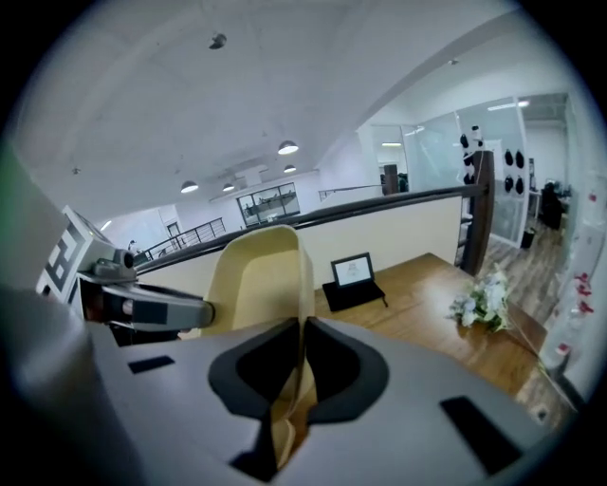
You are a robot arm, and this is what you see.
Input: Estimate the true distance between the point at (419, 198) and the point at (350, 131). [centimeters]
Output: About 296.8 centimeters
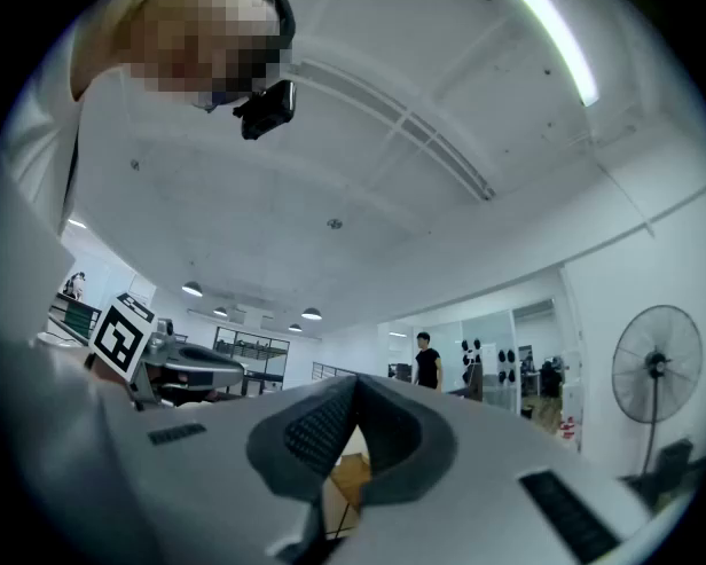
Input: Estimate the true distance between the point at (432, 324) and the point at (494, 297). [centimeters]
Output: About 185.2 centimeters
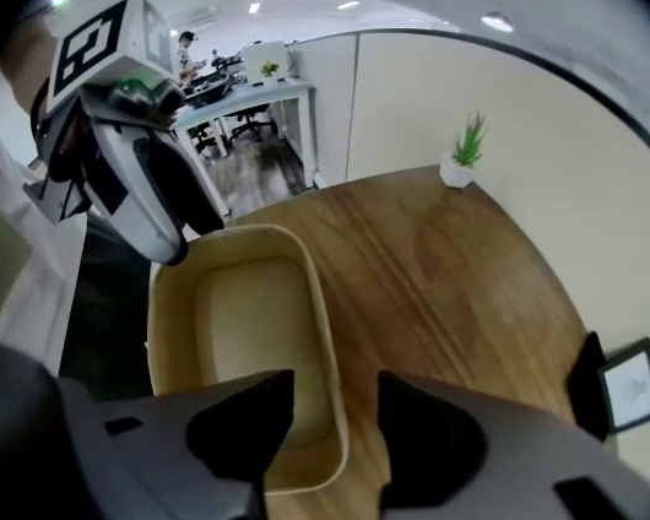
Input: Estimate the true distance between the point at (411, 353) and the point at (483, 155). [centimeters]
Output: About 39.2 centimeters
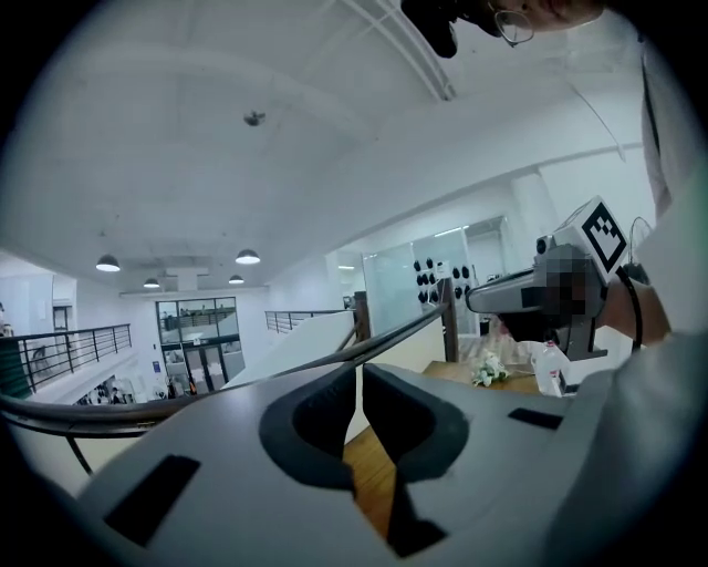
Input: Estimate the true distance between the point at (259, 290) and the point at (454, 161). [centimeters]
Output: About 643.9 centimeters
